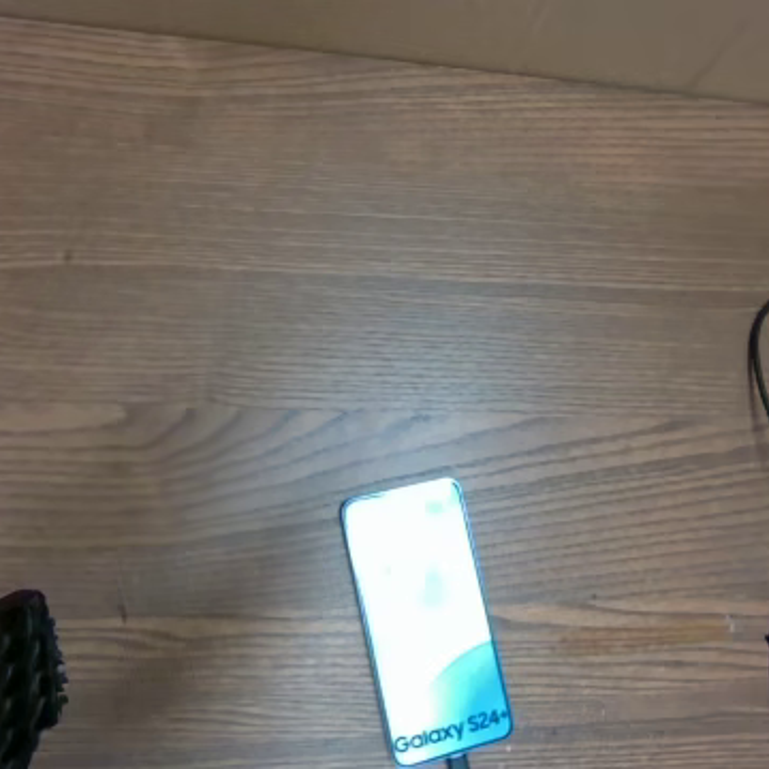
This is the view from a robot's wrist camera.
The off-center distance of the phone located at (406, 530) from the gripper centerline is 1 cm right.
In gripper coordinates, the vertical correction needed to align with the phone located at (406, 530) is 19 cm down.
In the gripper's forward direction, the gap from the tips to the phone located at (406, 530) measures 27 cm.
